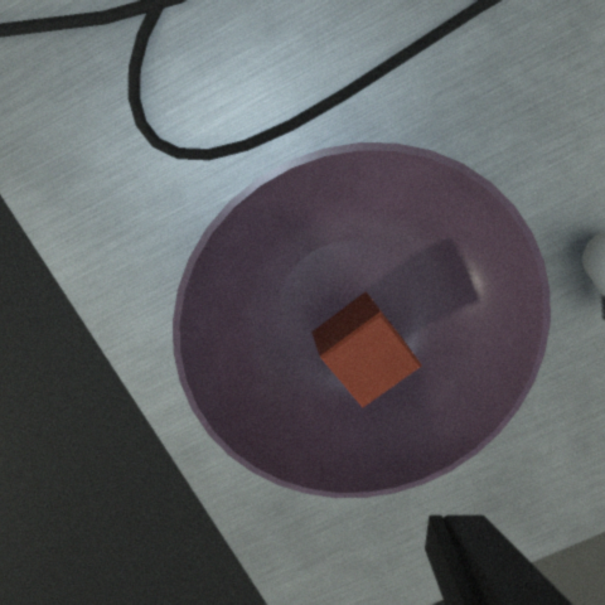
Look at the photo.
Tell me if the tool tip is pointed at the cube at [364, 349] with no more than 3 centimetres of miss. No.
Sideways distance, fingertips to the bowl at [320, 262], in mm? 42 millimetres right.
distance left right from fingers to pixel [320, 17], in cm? 3.9 centimetres right.
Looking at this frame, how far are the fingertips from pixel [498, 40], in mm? Approximately 247 millimetres.
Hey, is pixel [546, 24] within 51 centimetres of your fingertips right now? Yes.
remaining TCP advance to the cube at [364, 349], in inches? Approximately 6.1 inches.
